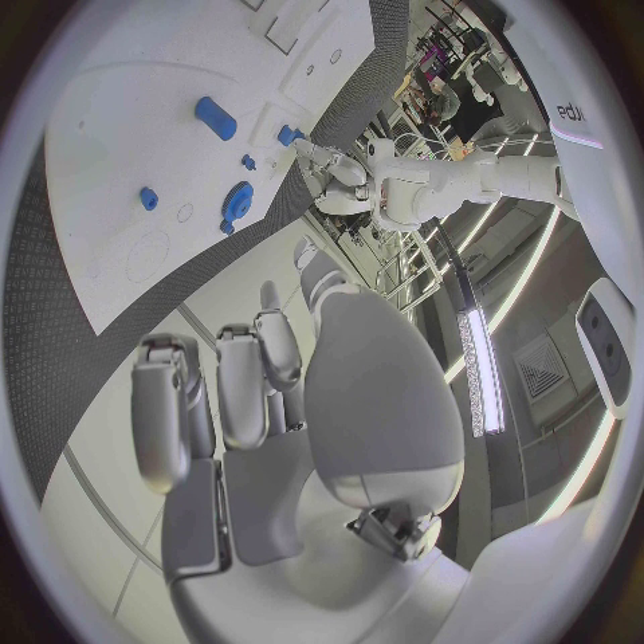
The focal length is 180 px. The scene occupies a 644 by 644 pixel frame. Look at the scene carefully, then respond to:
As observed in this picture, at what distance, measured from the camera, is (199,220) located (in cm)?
21.6

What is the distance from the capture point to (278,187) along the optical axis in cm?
37.4

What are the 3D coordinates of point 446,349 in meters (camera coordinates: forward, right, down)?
(2.334, 1.984, 0.328)

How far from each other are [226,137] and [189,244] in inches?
7.12

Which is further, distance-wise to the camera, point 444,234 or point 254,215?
point 444,234

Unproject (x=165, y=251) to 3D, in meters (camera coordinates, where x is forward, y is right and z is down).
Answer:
(0.188, -0.201, -0.077)

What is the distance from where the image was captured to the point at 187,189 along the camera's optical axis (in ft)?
0.512

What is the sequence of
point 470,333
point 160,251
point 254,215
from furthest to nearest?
1. point 470,333
2. point 254,215
3. point 160,251

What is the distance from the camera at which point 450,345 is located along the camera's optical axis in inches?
90.14

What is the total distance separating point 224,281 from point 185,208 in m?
0.961

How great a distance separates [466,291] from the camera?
22.33 inches

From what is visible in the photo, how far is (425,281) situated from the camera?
2.755 metres

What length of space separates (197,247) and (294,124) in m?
0.226

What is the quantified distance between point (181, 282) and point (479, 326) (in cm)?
87.5

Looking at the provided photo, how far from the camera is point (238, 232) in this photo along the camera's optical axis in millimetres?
366

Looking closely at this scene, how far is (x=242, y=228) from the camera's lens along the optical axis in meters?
0.368

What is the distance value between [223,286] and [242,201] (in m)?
0.902

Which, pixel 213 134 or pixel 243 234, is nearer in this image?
pixel 213 134

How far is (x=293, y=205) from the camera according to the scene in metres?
0.578

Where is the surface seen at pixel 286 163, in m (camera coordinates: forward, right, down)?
(0.315, -0.060, -0.262)

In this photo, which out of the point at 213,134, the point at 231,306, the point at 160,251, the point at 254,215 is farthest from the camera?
the point at 231,306

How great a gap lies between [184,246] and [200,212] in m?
0.050
